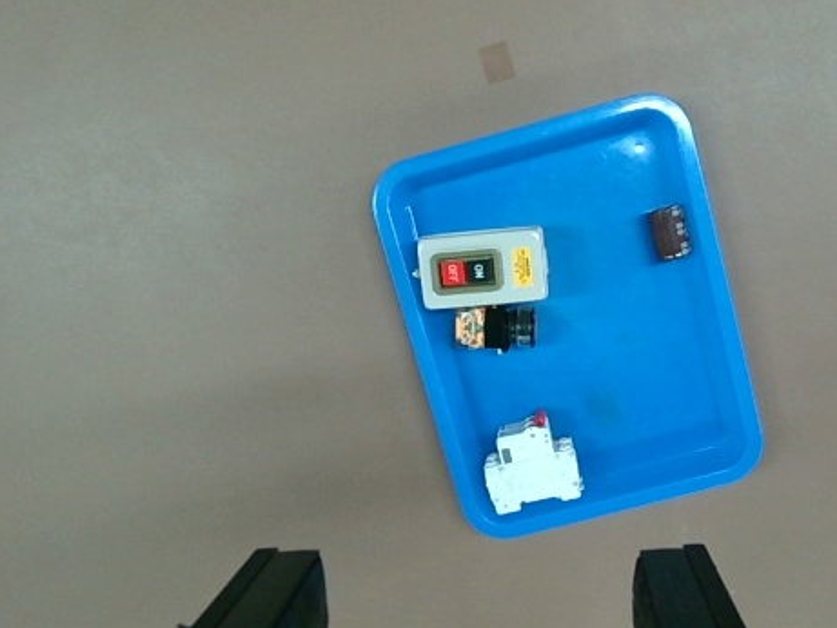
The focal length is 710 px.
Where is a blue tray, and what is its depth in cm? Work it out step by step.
Position in the image: (638, 374)
Opposite edges: (521, 129), (618, 509)
Apparent size = sqrt((618 - 521)^2 + (509 - 129)^2) = 392 px
Real size ≈ 32.7 cm
Distance from the camera = focal length * real size / apparent size = 710 * 32.7 / 392 = 59.2 cm
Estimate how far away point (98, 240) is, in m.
0.605
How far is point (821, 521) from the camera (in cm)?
63.4
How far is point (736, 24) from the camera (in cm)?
56.8
